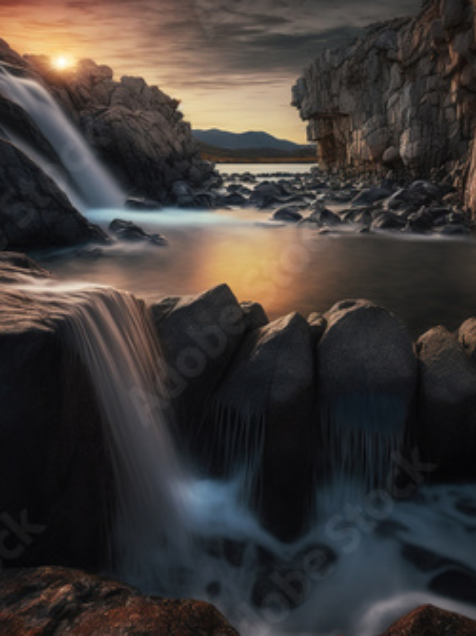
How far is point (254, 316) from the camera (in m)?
5.340
